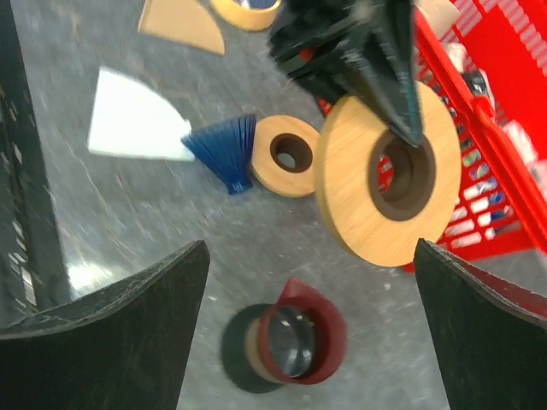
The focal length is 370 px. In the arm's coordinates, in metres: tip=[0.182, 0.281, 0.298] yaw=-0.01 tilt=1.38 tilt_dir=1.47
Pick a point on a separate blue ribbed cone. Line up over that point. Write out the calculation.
Separate blue ribbed cone: pixel (220, 144)
Where the gripper would land: (198, 338)
Offset right in the picture ≈ -0.012 m (measured in the arm's xy plane; from this camera angle, the point appears right of the landing spot)
Offset up in the picture ≈ 0.205 m
Picture right, in the arm's axes = (cos(yaw), sin(yaw)) = (cos(-0.01), sin(-0.01)) = (1.000, -0.010)
Picture up, in the arm's axes = (-sin(yaw), cos(yaw)) = (0.010, 1.000)
Move = offset right × picture right + offset up × picture up = -0.012 × (1.000, -0.010) + 0.205 × (0.010, 1.000) = (-0.010, 0.205) m
Target = tip + move = (0.182, 0.281) + (-0.010, 0.205) = (0.172, 0.486) m
Distance to move = √((-0.010)² + 0.205²) = 0.205 m
Lined up already (within 0.02 m)? 0.205 ≥ 0.02, so no
